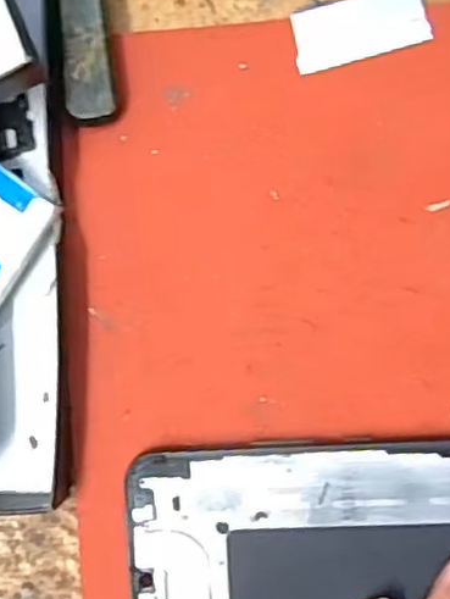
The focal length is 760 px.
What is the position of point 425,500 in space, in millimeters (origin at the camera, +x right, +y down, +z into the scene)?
(58, 59, 224)

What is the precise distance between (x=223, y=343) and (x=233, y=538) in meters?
0.058

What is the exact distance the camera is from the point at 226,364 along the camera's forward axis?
234 mm

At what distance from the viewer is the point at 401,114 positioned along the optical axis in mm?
226

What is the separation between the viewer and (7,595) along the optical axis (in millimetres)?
247

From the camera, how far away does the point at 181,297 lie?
234mm

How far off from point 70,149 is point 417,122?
0.349ft

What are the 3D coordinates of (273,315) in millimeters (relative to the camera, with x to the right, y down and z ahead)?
(15, 5, 232)

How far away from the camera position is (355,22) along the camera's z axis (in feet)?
0.738

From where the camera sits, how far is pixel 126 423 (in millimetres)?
237

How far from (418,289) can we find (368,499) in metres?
0.064

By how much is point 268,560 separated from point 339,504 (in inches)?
1.07

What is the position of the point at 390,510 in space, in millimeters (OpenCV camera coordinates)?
(49, 62, 225)

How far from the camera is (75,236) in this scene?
0.236 meters

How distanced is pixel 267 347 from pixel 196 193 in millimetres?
52

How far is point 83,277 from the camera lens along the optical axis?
0.778ft

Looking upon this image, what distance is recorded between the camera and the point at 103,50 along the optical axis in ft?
0.731

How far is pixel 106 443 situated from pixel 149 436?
0.014 metres
